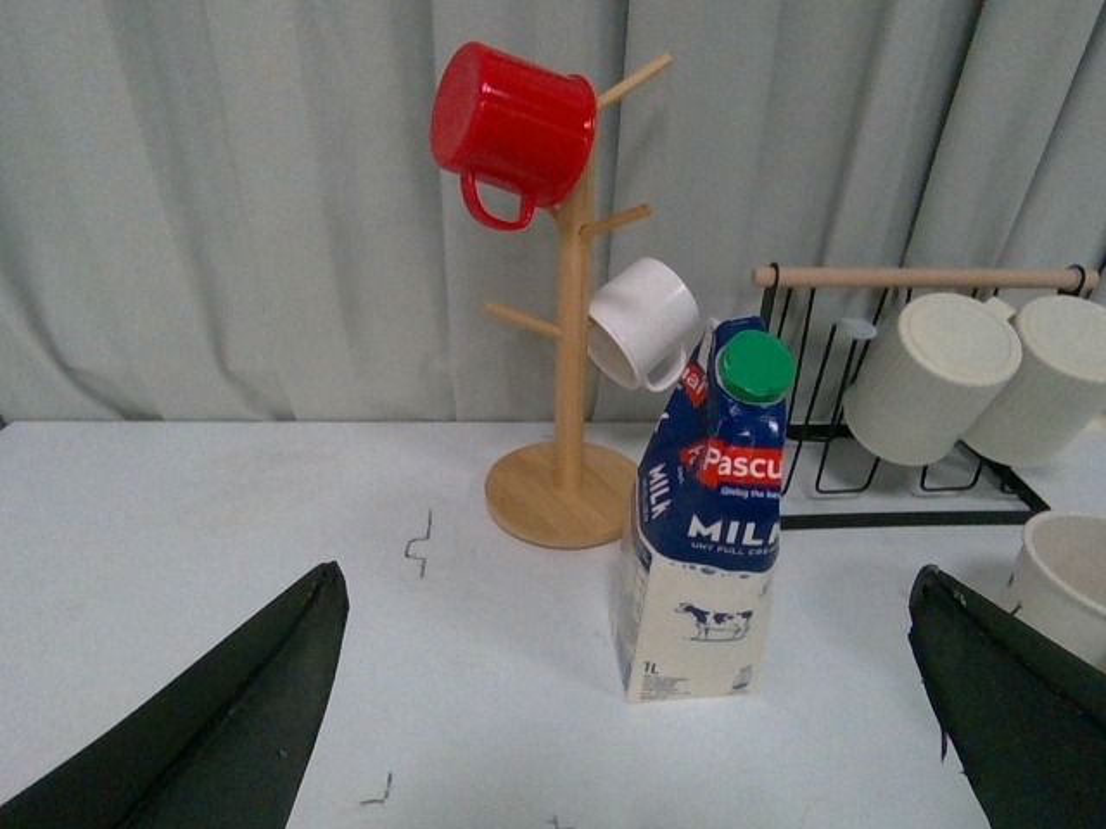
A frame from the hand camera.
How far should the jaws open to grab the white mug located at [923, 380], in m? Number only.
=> 0.077
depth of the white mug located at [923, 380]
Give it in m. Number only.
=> 0.422
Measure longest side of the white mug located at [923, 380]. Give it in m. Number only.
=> 0.120
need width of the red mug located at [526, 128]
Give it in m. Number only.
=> 0.087
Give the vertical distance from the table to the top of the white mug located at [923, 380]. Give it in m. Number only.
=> 0.169
